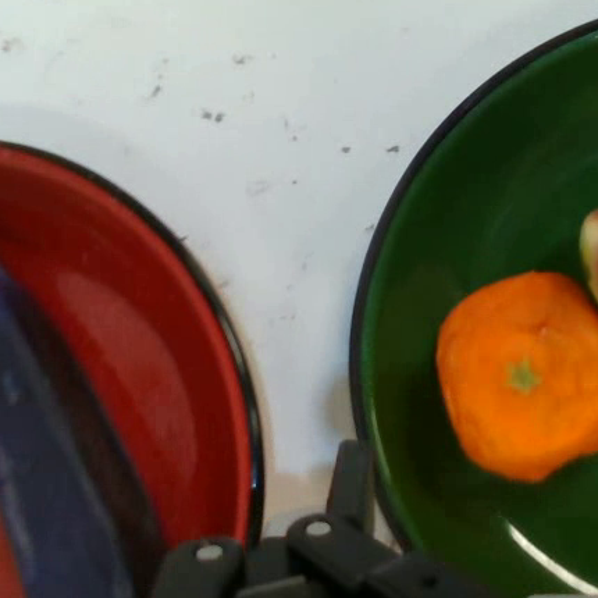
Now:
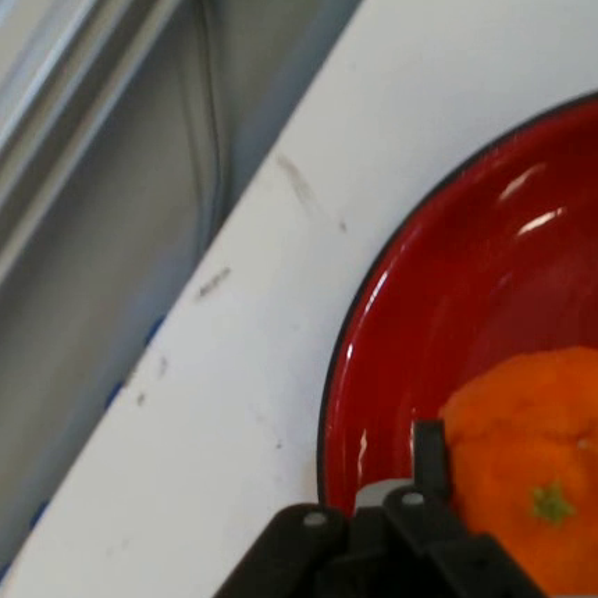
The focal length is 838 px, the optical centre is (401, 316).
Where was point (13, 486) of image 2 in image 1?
out of view
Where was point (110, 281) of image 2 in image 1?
out of view
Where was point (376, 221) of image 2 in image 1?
out of view
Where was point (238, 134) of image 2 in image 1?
out of view
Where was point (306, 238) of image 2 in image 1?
out of view
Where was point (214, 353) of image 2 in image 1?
out of view
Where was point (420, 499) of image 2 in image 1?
on the gripper
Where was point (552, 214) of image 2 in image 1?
out of view
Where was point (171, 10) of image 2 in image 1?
out of view
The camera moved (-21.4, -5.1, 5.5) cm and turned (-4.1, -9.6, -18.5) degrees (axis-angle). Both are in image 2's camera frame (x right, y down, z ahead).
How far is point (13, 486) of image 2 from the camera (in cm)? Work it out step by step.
In image 1: out of view, so can't triangulate
Depth: about 51.7 cm
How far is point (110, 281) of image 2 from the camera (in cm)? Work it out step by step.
In image 1: out of view, so can't triangulate
Depth: about 55.4 cm
